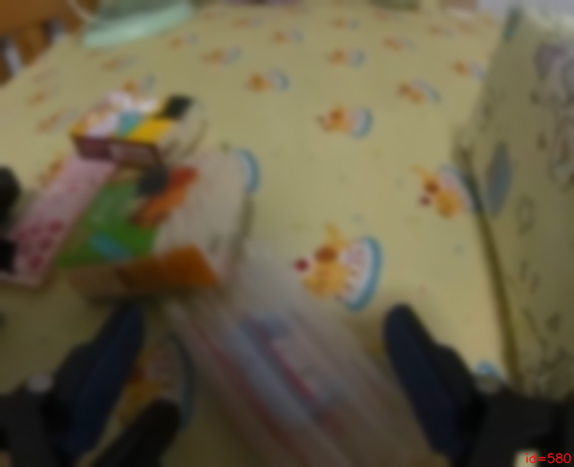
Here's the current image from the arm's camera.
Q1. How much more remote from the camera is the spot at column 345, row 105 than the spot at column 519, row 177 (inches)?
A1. ~4.8 inches

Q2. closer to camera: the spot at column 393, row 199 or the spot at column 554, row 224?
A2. the spot at column 554, row 224

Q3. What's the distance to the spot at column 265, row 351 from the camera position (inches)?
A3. ~4.5 inches

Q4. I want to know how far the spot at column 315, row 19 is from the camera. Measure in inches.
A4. ~15.5 inches

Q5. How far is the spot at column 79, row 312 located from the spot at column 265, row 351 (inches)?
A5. ~3.3 inches

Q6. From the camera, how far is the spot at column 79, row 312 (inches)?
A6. ~5.4 inches

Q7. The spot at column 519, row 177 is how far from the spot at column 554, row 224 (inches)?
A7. ~1.2 inches

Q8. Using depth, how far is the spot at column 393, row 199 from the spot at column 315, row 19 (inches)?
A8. ~12.9 inches

